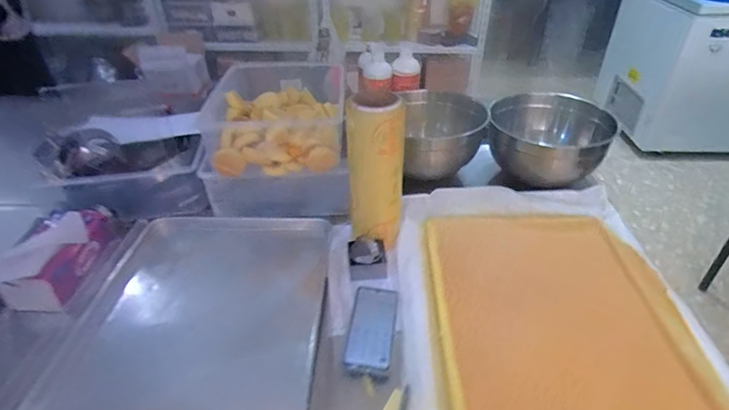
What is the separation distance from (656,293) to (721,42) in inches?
75.63

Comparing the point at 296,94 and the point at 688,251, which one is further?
the point at 688,251

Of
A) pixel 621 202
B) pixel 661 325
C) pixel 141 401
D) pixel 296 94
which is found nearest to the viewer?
pixel 141 401

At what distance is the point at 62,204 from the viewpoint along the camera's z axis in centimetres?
87.1

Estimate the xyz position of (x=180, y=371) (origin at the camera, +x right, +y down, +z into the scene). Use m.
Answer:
(-0.286, 0.258, 0.672)

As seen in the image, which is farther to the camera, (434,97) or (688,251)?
(688,251)

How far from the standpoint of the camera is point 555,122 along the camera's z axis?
105.7 centimetres

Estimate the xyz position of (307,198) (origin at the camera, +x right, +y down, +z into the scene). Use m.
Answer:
(-0.124, -0.013, 0.937)

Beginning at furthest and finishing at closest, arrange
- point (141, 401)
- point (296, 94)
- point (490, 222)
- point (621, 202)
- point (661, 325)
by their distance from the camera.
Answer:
point (621, 202), point (296, 94), point (490, 222), point (661, 325), point (141, 401)

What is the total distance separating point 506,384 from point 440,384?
0.096m

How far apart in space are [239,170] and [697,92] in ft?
7.621

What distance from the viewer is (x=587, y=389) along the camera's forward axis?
24.47 inches

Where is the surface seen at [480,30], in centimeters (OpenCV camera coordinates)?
(70.4, -105.6, 261.8)

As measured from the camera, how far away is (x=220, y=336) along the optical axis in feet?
2.390

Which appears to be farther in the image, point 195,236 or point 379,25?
point 379,25

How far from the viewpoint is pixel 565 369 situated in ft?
2.136

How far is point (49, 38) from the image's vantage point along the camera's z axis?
202.1 centimetres

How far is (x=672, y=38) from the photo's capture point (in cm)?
216.4

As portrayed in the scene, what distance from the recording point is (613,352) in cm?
68.3

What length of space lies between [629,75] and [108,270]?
2640mm

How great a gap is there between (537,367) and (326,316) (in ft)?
1.110

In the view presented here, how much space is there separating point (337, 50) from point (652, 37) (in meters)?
1.993

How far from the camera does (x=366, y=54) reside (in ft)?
3.871
